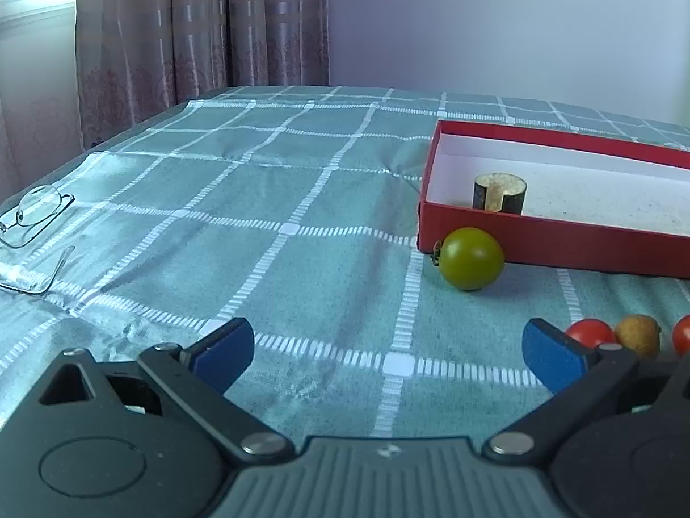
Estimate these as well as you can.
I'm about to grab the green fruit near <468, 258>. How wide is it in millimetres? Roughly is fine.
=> 33mm.
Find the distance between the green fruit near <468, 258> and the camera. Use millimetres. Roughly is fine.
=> 217mm.
